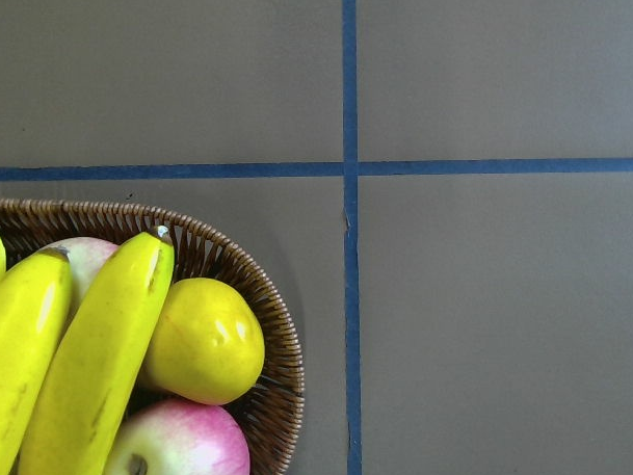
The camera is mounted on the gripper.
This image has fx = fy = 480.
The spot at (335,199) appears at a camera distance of 346 mm.
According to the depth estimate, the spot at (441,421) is 342 mm from the camera.
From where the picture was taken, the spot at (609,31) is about 345 mm away.
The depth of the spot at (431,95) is 346 mm.
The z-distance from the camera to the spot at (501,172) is 344 mm.
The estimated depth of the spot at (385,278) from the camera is 344 mm.
